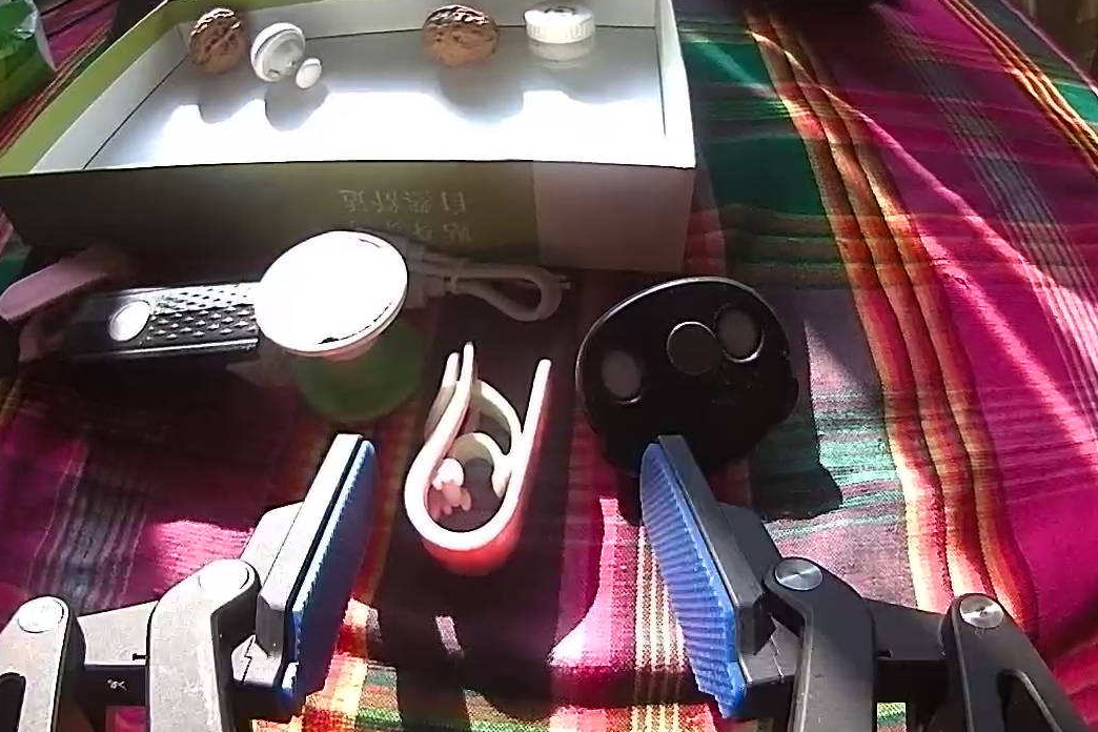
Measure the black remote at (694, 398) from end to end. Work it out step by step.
Real size ≈ 4.0 cm
Edge pixels: (652, 287), (720, 465)
Size in pixels = √((720 − 652)² + (465 − 287)²) = 191 px
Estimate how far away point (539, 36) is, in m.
0.24
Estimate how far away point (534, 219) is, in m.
0.16
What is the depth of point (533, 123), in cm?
21.8
